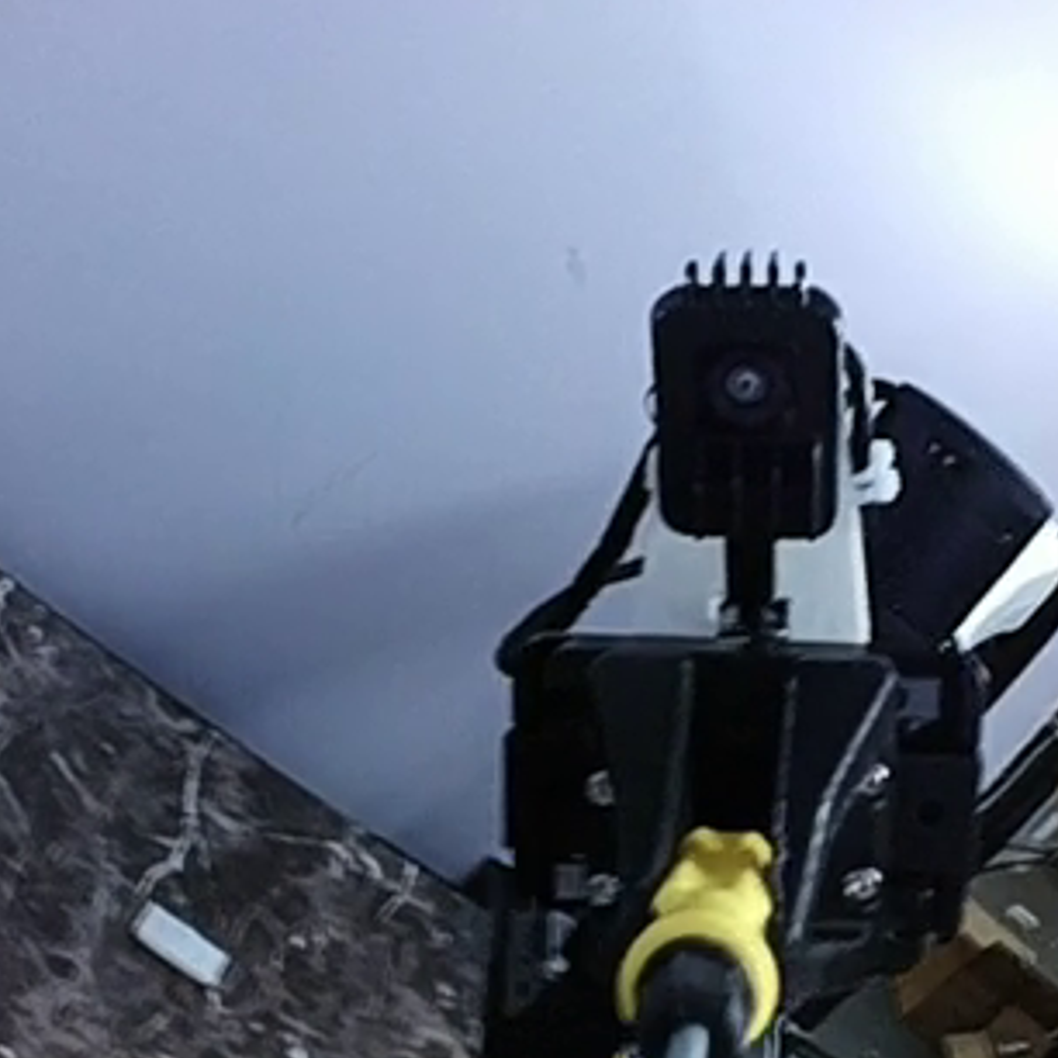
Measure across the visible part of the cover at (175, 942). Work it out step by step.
Physical size ~ 5.8 cm
Opposite edges: (135, 913), (224, 979)
Apparent size = sqrt((224 - 135)**2 + (979 - 913)**2) = 111 px
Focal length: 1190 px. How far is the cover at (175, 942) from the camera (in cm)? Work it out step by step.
Distance = focal length * physical size / apparent size = 1190 * 5.8 / 111 = 62.2 cm
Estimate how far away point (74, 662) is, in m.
0.734
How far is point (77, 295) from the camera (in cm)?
77.4
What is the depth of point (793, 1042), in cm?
94.6
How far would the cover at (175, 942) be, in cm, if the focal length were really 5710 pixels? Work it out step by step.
Distance = focal length * physical size / apparent size = 5710 * 5.8 / 111 = 298.4 cm
